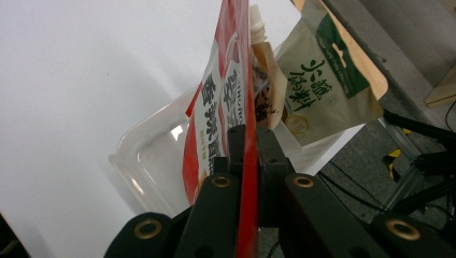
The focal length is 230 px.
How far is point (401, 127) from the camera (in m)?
1.15
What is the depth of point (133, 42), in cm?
32.0
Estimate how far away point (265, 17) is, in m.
0.39
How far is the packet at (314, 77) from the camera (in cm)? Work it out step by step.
Actual span ≈ 12.1 cm
Edge pixels: (285, 40), (353, 125)
Span in the image = sqrt((353 - 285)^2 + (125 - 40)^2) = 109 px
Distance = focal length * actual span / span in the image = 230 * 12.1 / 109 = 25.5 cm
